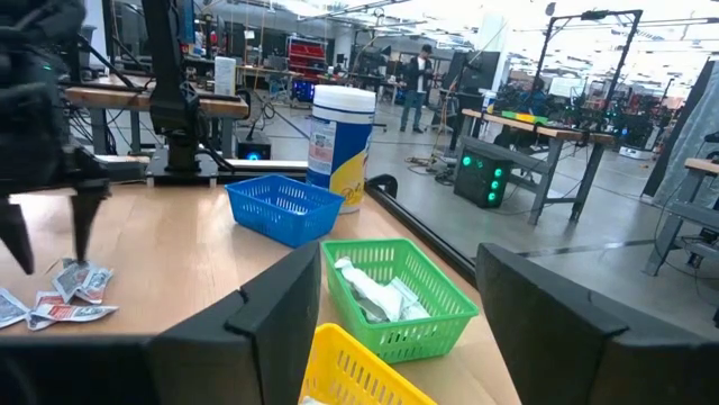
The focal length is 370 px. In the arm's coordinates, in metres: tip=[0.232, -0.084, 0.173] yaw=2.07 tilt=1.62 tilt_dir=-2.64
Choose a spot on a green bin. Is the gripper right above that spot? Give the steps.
Green bin: at (402, 341)
Spot straight below the gripper: below the picture
Error right in the picture ~ 0.054 m
Error up in the picture ~ 0.183 m
Picture right, in the arm's axes = (cos(yaw), sin(yaw)) = (cos(2.07), sin(2.07)) = (-0.479, 0.878)
Picture up, in the arm's axes = (-sin(yaw), cos(yaw)) = (-0.878, -0.479)
Move = error right * picture right + error up * picture up = 0.054 * (-0.479, 0.878) + 0.183 * (-0.878, -0.479) = (-0.187, -0.040) m
Goal = tip + move = (0.232, -0.084) + (-0.187, -0.040) = (0.045, -0.124) m
Distance to move = sqrt((-0.187)**2 + (-0.040)**2) = 0.191 m
Lined up (within 0.02 m)? 0.191 >= 0.02, so no
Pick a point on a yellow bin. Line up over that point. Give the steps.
Yellow bin: at (351, 377)
Spot straight below the gripper: below the picture
Error right in the picture ~ 0.006 m
Error up in the picture ~ 0.120 m
Picture right, in the arm's axes = (cos(yaw), sin(yaw)) = (cos(2.07), sin(2.07)) = (-0.479, 0.878)
Picture up, in the arm's axes = (-sin(yaw), cos(yaw)) = (-0.878, -0.479)
Move = error right * picture right + error up * picture up = 0.006 * (-0.479, 0.878) + 0.120 * (-0.878, -0.479) = (-0.108, -0.052) m
Goal = tip + move = (0.232, -0.084) + (-0.108, -0.052) = (0.124, -0.136) m
Distance to move = sqrt((-0.108)**2 + (-0.052)**2) = 0.120 m
Already lined up (within 0.02 m)? 0.120 >= 0.02, so no
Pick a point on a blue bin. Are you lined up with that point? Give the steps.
Blue bin: at (293, 225)
Spot straight below the gripper: below the picture
Error right in the picture ~ -0.082 m
Error up in the picture ~ 0.382 m
Picture right, in the arm's axes = (cos(yaw), sin(yaw)) = (cos(2.07), sin(2.07)) = (-0.479, 0.878)
Picture up, in the arm's axes = (-sin(yaw), cos(yaw)) = (-0.878, -0.479)
Move = error right * picture right + error up * picture up = -0.082 * (-0.479, 0.878) + 0.382 * (-0.878, -0.479) = (-0.296, -0.255) m
Goal = tip + move = (0.232, -0.084) + (-0.296, -0.255) = (-0.064, -0.339) m
Distance to move = sqrt((-0.296)**2 + (-0.255)**2) = 0.391 m
Lined up (within 0.02 m)? 0.391 >= 0.02, so no
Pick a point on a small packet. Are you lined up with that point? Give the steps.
Small packet: at (56, 313)
Spot straight below the gripper: below the picture
Error right in the picture ~ -0.270 m
Error up in the picture ~ 0.195 m
Picture right, in the arm's axes = (cos(yaw), sin(yaw)) = (cos(2.07), sin(2.07)) = (-0.479, 0.878)
Picture up, in the arm's axes = (-sin(yaw), cos(yaw)) = (-0.878, -0.479)
Move = error right * picture right + error up * picture up = -0.270 * (-0.479, 0.878) + 0.195 * (-0.878, -0.479) = (-0.042, -0.330) m
Goal = tip + move = (0.232, -0.084) + (-0.042, -0.330) = (0.190, -0.414) m
Distance to move = sqrt((-0.042)**2 + (-0.330)**2) = 0.333 m
Lined up (within 0.02 m)? 0.333 >= 0.02, so no
